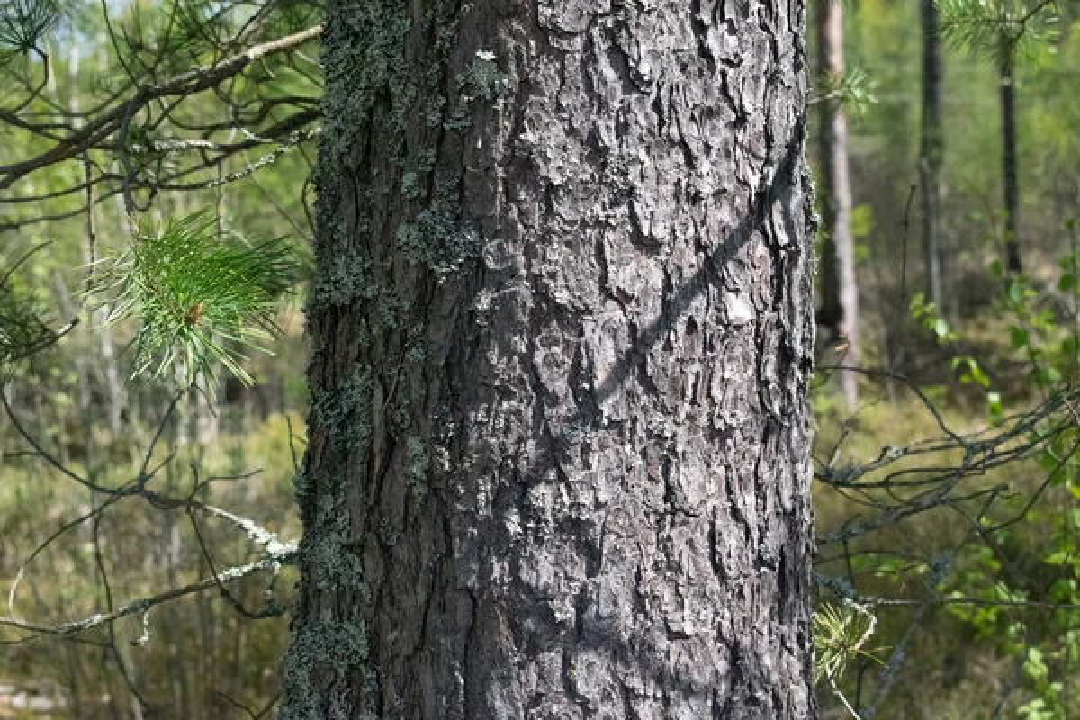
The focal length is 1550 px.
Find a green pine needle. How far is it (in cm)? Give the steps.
Pixel: (198, 297)
Opposite edges: (110, 317), (296, 276)
Size in the image = √((296 − 110)² + (317 − 276)²) = 190 px
True size ≈ 11.0 cm
Distance from the camera = focal length × true size ÷ size in the image = 1550 × 11.0 ÷ 190 = 89.7 cm
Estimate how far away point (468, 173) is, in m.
0.861
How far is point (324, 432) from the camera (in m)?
0.935
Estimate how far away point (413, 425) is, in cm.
88.2
